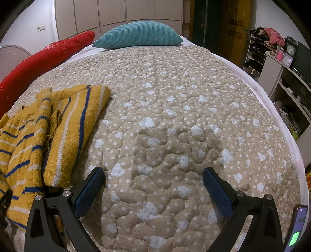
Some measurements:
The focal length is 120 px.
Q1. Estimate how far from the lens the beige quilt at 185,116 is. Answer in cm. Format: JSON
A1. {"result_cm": 15}

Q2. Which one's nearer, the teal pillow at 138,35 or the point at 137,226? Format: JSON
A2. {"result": "point at 137,226"}

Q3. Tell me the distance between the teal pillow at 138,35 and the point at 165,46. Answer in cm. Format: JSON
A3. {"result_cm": 14}

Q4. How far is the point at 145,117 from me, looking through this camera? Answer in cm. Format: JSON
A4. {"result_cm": 15}

